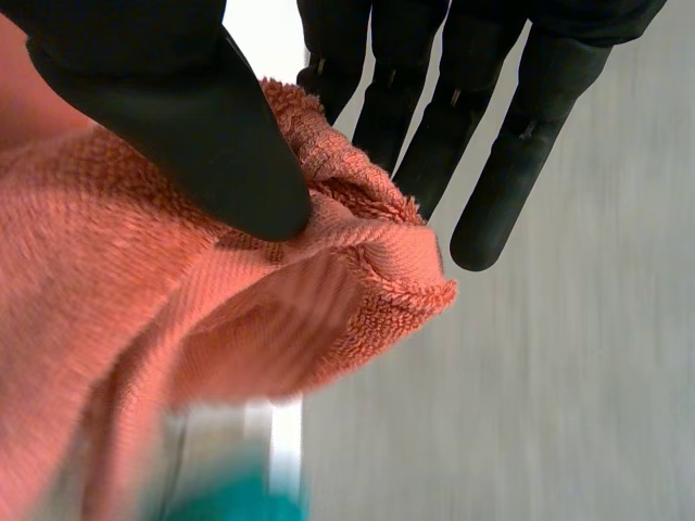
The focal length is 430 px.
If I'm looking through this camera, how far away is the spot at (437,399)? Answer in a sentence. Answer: Relative to the camera, the spot at (437,399) sits at a depth of 57.1 cm.
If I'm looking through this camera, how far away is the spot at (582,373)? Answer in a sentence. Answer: Relative to the camera, the spot at (582,373) sits at a depth of 52.2 cm.
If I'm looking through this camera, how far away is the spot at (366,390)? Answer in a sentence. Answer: Relative to the camera, the spot at (366,390) sits at a depth of 59.8 cm.
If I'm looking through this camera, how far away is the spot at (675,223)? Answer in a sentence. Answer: Relative to the camera, the spot at (675,223) sits at a depth of 49.5 cm.
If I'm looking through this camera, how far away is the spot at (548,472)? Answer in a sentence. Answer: Relative to the camera, the spot at (548,472) sits at a depth of 53.2 cm.
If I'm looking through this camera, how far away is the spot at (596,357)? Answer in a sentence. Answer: Relative to the camera, the spot at (596,357) sits at a depth of 51.8 cm.
